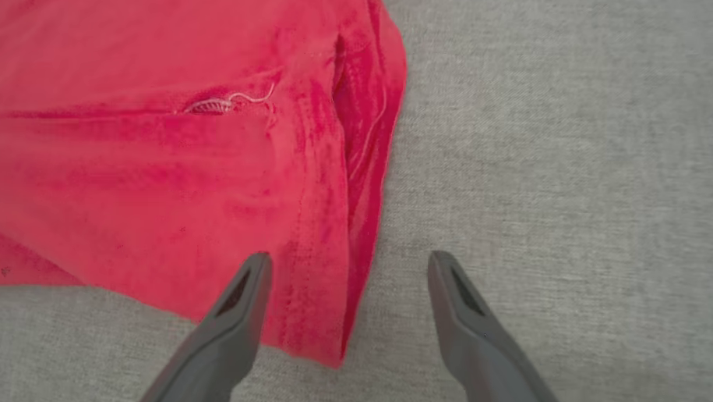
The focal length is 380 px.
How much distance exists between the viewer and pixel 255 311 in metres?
0.085

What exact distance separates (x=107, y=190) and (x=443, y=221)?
140mm

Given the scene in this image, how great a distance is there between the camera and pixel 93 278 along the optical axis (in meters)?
0.150

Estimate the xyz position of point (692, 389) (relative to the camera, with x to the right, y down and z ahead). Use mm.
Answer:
(102, 57, 119)

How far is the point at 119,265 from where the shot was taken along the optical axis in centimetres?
14.9

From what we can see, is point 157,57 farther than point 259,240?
Yes

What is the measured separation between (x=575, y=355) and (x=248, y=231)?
0.386 feet

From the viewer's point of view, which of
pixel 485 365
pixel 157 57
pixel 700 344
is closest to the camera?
pixel 485 365

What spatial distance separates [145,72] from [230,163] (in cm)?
8.3

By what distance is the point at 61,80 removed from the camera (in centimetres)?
19.6

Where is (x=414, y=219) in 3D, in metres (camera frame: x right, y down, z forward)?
(0.022, 0.007, 0.151)

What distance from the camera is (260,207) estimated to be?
144mm

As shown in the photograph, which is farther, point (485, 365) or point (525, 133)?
point (525, 133)

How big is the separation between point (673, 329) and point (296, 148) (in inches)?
5.44

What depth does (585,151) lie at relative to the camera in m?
0.151

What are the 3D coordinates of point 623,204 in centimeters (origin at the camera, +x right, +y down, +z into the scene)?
(9.5, 0.1, 14.1)

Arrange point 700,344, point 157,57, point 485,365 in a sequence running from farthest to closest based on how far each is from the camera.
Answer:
point 157,57
point 700,344
point 485,365

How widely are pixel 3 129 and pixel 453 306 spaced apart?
224mm

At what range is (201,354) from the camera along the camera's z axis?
0.233ft

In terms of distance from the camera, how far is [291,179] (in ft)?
0.466

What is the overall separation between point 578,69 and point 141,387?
219 millimetres

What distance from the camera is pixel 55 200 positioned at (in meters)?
0.161
